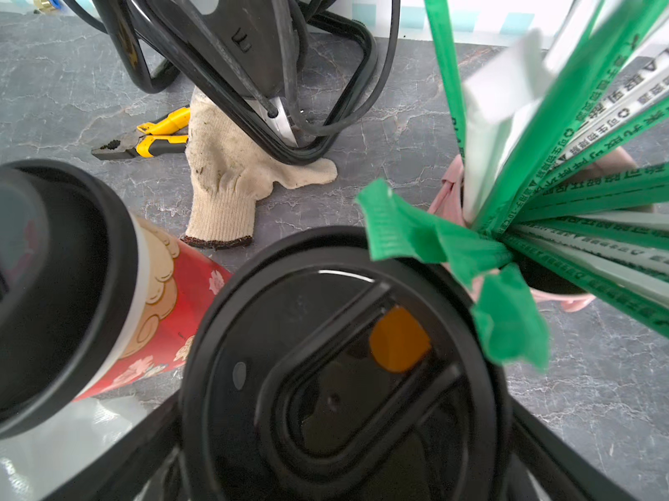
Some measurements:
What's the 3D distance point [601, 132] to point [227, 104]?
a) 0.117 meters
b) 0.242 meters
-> b) 0.242 meters
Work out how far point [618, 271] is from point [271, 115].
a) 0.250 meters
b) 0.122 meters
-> a) 0.250 meters
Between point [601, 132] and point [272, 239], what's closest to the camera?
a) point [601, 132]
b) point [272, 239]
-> a) point [601, 132]
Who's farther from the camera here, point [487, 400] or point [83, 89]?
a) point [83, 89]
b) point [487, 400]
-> a) point [83, 89]
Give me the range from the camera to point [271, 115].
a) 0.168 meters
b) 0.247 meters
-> b) 0.247 meters
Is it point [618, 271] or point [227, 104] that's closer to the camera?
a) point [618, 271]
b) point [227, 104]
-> a) point [618, 271]
